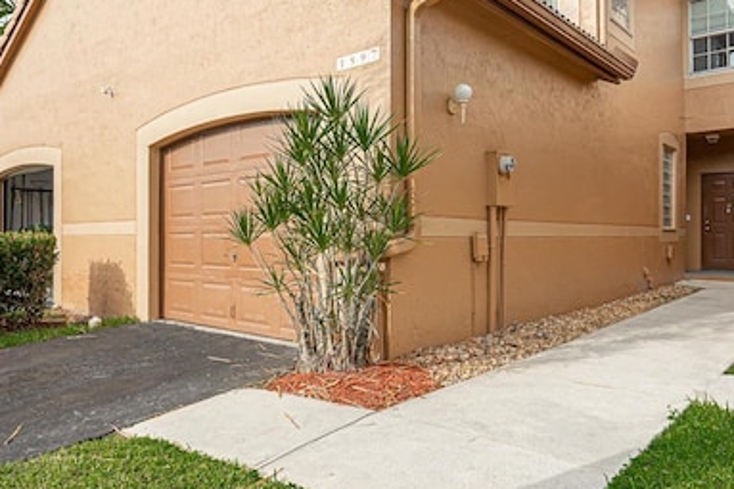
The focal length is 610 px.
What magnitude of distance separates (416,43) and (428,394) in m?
3.15

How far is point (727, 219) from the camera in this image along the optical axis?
14.8 m

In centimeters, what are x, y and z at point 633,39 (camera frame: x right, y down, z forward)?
(487, -379, 1134)

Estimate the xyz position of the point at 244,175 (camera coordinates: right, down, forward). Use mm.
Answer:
(-1399, -790, 6839)

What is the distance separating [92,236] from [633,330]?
7383mm

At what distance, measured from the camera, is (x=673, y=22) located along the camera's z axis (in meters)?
13.3

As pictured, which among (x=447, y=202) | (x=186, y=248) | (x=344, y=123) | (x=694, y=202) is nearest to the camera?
(x=344, y=123)

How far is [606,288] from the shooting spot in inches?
409

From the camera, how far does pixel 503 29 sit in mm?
7156

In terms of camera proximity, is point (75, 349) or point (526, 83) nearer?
point (75, 349)

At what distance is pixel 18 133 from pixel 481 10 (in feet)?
27.1

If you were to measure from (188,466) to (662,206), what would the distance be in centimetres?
1168

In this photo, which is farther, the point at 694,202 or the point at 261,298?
the point at 694,202

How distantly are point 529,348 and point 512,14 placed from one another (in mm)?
3686

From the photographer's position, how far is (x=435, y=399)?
475cm

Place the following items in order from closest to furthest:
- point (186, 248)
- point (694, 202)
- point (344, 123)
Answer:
1. point (344, 123)
2. point (186, 248)
3. point (694, 202)

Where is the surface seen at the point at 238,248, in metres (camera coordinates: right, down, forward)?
(-1.49, 0.03, 7.04)

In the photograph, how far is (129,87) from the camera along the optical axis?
8131mm

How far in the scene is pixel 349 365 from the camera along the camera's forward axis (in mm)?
5353

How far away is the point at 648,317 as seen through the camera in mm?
8799

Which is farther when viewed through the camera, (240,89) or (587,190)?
(587,190)

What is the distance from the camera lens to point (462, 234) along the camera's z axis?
6694 mm

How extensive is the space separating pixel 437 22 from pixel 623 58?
548 cm
